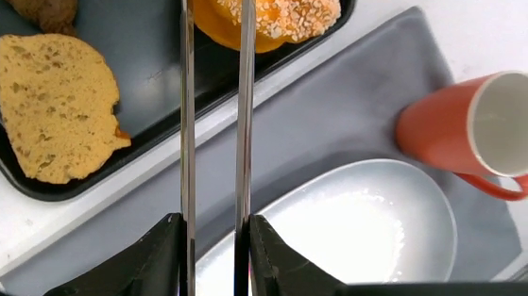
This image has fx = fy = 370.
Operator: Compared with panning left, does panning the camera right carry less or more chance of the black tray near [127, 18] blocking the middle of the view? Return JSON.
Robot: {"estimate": "less"}
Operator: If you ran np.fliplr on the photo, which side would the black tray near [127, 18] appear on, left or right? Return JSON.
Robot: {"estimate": "right"}
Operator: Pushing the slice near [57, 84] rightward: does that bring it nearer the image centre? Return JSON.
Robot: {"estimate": "yes"}
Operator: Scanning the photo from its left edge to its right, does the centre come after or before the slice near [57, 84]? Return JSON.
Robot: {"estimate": "after"}
